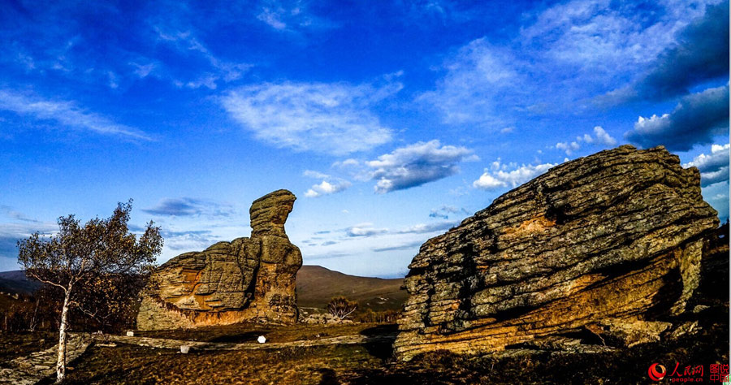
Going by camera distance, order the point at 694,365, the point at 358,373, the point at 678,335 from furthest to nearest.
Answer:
the point at 358,373 → the point at 678,335 → the point at 694,365

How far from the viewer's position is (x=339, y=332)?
47.6 m

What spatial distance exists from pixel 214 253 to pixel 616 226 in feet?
208

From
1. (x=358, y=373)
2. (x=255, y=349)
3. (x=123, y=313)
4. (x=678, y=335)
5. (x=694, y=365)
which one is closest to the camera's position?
(x=694, y=365)

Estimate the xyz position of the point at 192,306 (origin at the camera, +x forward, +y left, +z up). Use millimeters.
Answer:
(61469, 29424, -19454)

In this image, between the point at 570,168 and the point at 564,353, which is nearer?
the point at 564,353

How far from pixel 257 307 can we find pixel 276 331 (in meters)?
18.1

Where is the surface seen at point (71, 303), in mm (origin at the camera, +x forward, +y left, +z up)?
(26578, 21703, -8172)

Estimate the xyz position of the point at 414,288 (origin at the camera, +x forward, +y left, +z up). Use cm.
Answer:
(3156, -430, -843)

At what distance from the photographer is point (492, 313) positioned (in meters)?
23.3

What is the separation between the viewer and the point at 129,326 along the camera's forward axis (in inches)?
2435

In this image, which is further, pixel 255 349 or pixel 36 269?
pixel 255 349

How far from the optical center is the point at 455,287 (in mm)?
27500

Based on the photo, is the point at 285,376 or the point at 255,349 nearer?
the point at 285,376

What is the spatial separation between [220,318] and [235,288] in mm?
5623

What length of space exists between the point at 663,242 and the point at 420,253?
17836 mm

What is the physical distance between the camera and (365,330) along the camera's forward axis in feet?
160

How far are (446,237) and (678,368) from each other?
19.4 m

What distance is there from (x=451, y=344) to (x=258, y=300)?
176 ft

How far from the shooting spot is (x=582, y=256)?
21953mm

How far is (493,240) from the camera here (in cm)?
2588

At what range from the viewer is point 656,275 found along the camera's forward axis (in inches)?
854

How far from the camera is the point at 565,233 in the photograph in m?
23.5
